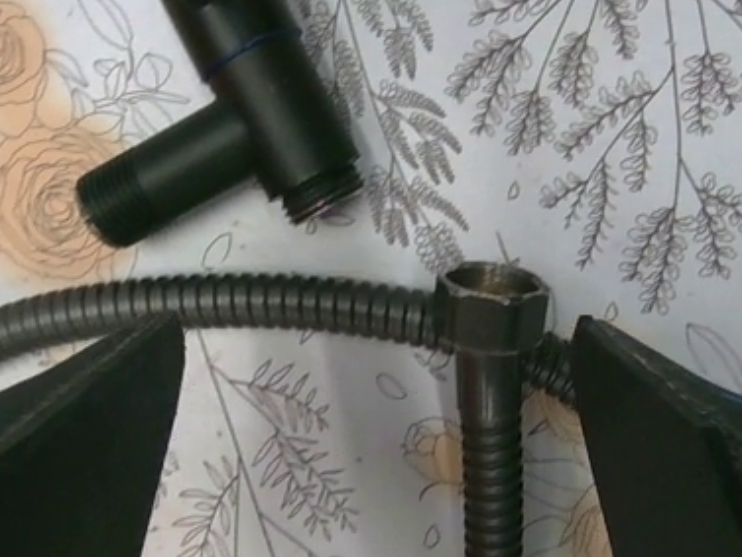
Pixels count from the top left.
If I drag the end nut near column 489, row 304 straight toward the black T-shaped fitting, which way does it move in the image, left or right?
left
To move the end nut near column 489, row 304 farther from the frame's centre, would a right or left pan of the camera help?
left
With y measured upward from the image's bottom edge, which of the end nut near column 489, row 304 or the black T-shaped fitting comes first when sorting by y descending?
the black T-shaped fitting
